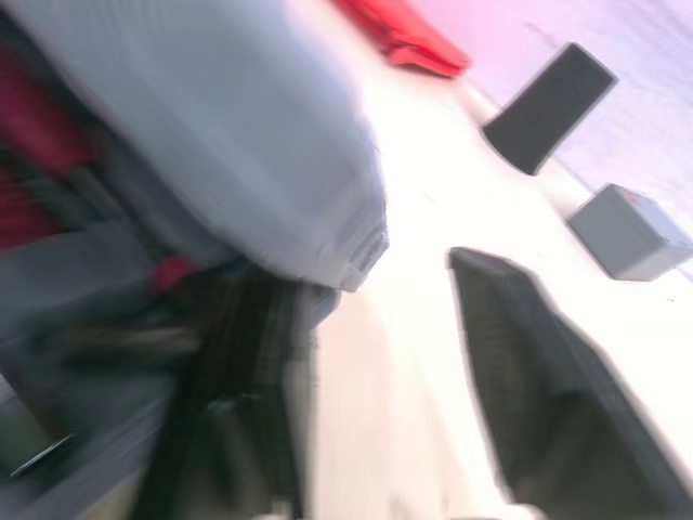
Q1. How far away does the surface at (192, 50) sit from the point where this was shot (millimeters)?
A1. approx. 61 mm

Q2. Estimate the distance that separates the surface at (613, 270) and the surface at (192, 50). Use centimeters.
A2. approx. 41.7 cm

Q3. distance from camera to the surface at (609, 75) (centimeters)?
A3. approx. 39.1 cm

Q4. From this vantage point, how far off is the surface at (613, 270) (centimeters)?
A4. approx. 38.3 cm

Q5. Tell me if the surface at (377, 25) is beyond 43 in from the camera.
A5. no

